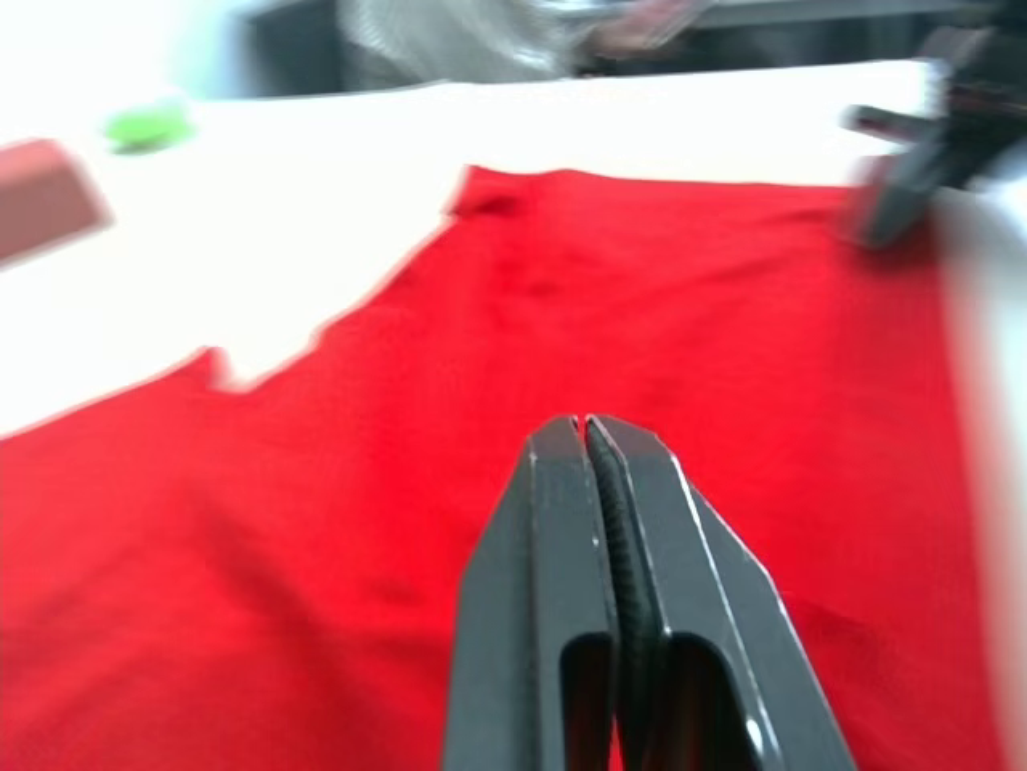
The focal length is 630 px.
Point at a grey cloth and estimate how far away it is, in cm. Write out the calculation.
Location: (405, 40)
Edge pixels: (350, 44), (581, 44)
Size in the image = 581 - 350 = 231 px
Actual size ~ 32.8 cm
Distance from the camera = focal length * actual size / size in the image = 630 * 32.8 / 231 = 89.5 cm
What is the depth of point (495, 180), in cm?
42.7
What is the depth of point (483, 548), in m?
0.067
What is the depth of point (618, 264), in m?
0.320
